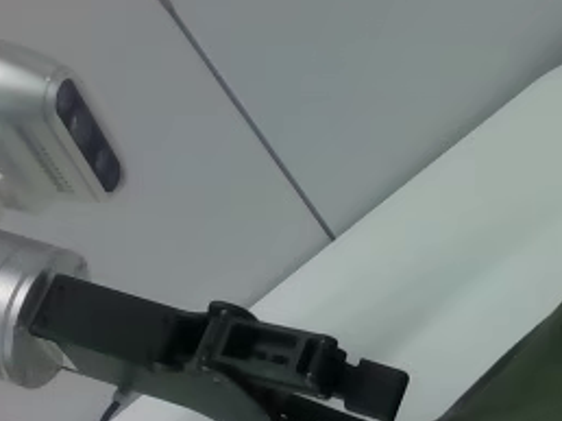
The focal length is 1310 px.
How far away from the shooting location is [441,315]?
0.650 metres

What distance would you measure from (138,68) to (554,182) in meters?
0.267

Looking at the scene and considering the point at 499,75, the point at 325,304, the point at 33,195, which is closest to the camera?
the point at 33,195

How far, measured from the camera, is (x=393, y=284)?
728 mm

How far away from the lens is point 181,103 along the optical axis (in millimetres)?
828

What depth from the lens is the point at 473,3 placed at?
2.895 feet

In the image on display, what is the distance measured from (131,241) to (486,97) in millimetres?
258

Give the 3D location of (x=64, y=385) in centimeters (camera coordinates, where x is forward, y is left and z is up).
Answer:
(81.8, 12.9, -10.5)

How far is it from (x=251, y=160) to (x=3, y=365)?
32.8cm

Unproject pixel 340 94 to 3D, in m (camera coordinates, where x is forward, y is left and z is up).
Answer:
(0.860, -0.039, 0.075)

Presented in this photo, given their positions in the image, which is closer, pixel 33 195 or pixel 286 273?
pixel 33 195

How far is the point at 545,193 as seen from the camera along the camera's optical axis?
699 millimetres

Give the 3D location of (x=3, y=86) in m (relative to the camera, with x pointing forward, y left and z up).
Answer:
(0.564, 0.112, 0.051)

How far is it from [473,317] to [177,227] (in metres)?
0.266

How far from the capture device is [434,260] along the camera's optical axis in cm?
71.7

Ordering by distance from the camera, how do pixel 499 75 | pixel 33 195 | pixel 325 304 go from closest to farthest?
pixel 33 195 → pixel 325 304 → pixel 499 75

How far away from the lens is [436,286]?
684mm

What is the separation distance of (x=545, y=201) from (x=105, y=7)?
0.293m

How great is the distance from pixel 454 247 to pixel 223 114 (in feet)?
0.635

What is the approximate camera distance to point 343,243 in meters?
0.842

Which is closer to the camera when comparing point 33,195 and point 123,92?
point 33,195

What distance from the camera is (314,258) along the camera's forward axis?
0.855 meters

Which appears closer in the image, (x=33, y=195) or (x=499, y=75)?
(x=33, y=195)
